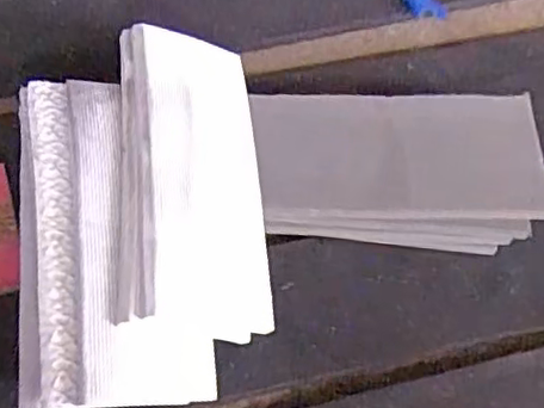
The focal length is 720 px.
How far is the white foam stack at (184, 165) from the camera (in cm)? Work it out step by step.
Edges: (200, 40), (192, 324)
Actual size ≈ 25.3 cm
Size in the image = √((200 − 192)² + (324 − 40)²) = 284 px
Distance = focal length × actual size ÷ size in the image = 720 × 25.3 ÷ 284 = 64.1 cm
